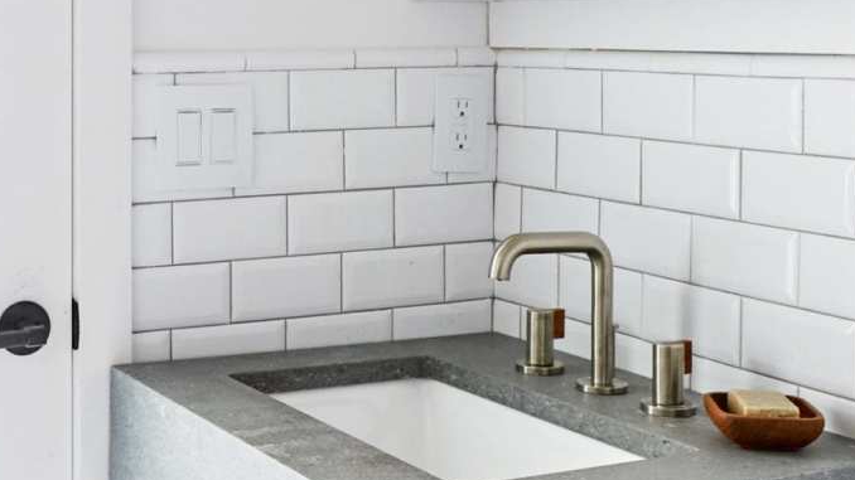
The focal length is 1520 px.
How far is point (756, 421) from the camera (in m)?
1.495
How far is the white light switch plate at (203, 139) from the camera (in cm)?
196.7
